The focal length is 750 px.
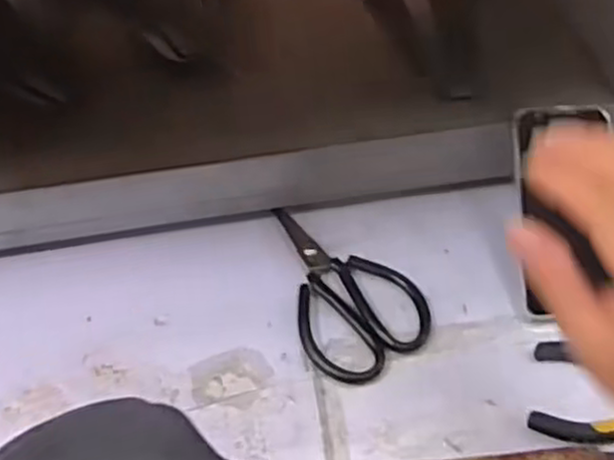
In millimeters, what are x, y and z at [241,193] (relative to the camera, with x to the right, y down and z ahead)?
(-53, -31, 623)

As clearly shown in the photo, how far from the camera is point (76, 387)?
1.930ft

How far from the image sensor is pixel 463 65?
21.74 inches

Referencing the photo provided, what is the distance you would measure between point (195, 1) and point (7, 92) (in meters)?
0.185

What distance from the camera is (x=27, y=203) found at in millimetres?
598

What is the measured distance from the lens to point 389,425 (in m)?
0.555

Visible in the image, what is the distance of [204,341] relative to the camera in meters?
0.604

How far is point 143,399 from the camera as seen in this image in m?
0.574

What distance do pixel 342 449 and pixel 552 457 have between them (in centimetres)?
14.3

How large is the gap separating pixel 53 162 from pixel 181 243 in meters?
0.126

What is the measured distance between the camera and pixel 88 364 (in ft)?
1.962

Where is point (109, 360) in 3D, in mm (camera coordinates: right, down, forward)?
(-149, 98, 596)

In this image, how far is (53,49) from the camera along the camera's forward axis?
2.053ft

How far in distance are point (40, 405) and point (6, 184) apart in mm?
167

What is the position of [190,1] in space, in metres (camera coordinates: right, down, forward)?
(-0.105, -0.209, 0.675)

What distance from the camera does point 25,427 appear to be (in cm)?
56.6

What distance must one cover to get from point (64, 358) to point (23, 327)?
47 mm

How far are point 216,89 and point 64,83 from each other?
0.399 feet
